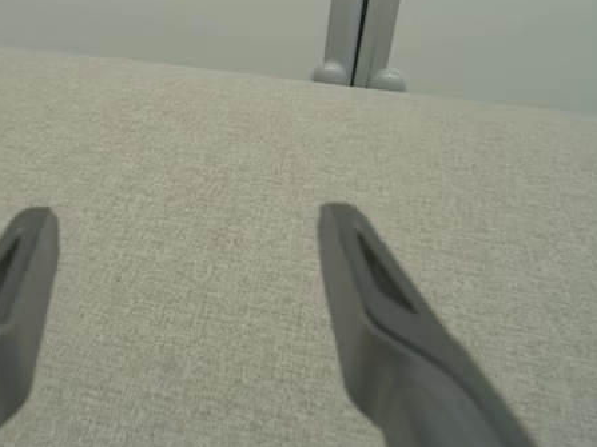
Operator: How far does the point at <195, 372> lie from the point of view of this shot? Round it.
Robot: Approximately 9 in.
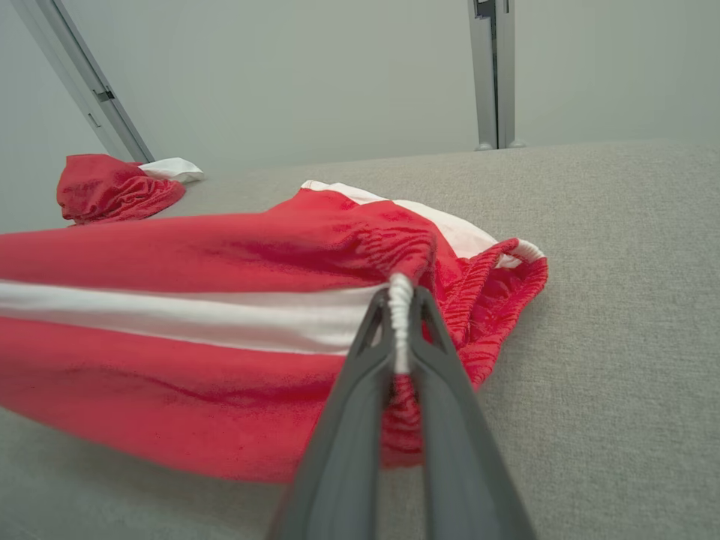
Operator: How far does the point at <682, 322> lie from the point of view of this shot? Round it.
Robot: Approximately 8 in.
